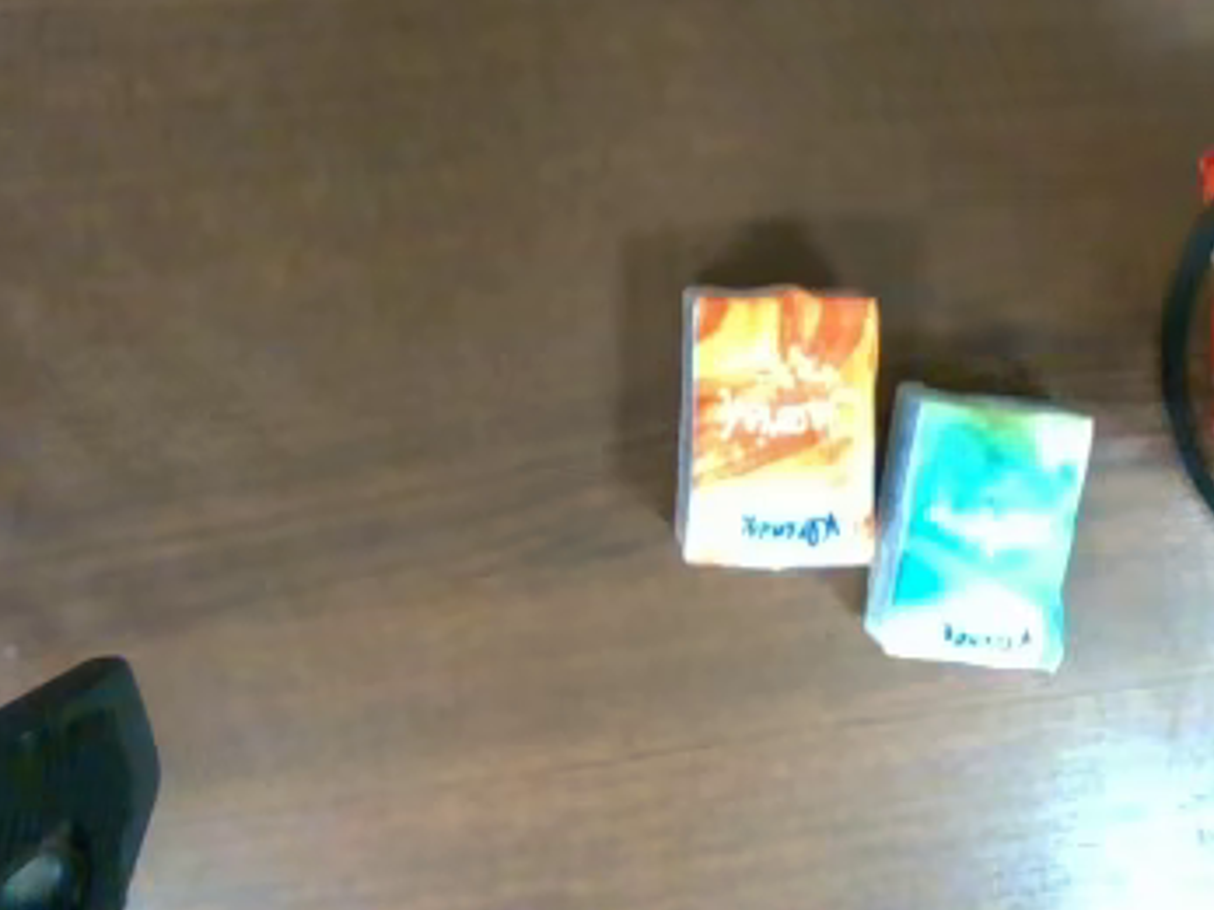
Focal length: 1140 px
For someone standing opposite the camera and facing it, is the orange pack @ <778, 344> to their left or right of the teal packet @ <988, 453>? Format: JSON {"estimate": "right"}
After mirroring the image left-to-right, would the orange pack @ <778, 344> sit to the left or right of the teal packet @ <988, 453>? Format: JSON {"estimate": "right"}
